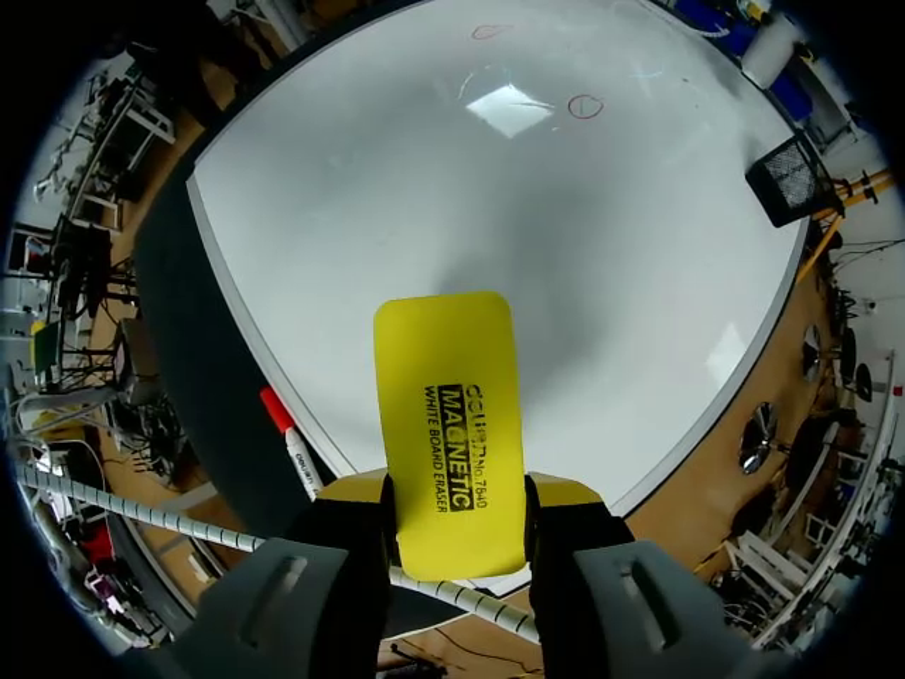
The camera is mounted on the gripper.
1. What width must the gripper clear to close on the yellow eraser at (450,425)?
0.046 meters
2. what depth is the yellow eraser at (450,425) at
0.095 meters
